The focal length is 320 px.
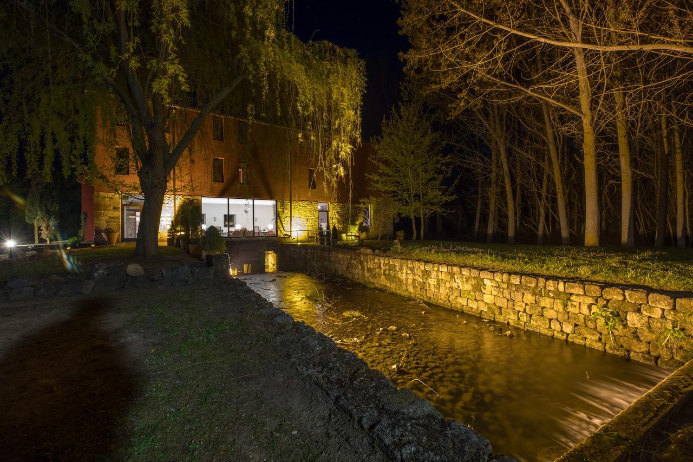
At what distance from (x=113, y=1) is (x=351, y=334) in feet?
29.1

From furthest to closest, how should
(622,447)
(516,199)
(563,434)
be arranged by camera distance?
1. (516,199)
2. (563,434)
3. (622,447)

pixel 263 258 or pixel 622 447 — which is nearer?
pixel 622 447

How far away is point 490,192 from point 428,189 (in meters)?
3.80

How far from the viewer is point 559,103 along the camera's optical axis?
29.1 feet

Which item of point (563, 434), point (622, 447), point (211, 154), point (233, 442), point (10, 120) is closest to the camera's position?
point (233, 442)

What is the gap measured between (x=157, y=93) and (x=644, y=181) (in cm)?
2413

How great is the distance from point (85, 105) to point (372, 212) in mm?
18282

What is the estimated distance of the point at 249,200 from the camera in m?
19.1

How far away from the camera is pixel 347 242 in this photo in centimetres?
1798

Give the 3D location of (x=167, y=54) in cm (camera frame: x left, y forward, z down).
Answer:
(393, 705, -386)

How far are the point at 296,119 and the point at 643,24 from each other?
9.49 m

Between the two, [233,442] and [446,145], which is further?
[446,145]

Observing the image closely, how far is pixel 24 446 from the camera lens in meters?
1.94

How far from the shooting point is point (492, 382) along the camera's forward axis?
466 cm

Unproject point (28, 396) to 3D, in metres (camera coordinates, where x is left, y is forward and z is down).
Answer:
(2.45, 2.48, 1.28)

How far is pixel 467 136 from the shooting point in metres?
19.8

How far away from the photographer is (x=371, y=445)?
201cm

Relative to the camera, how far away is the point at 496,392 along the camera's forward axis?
438cm

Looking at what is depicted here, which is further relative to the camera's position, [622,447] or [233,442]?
[622,447]

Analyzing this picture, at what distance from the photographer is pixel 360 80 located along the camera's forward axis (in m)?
8.28

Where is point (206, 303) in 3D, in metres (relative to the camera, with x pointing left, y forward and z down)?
(2.37, 5.41, 1.22)

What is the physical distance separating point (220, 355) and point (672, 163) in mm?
19650
